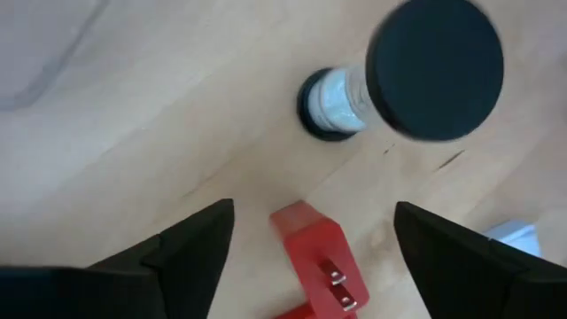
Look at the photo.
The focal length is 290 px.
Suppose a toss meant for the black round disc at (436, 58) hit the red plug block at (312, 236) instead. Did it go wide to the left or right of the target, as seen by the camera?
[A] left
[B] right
[A] left
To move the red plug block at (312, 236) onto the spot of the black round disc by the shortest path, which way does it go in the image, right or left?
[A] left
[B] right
[B] right
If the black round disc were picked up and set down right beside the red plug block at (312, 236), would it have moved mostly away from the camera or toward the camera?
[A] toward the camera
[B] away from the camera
[B] away from the camera
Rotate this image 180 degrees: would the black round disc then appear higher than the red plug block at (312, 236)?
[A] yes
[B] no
[B] no
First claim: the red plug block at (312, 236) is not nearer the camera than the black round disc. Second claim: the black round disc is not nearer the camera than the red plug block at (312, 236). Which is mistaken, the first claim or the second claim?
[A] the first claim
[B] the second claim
[B] the second claim
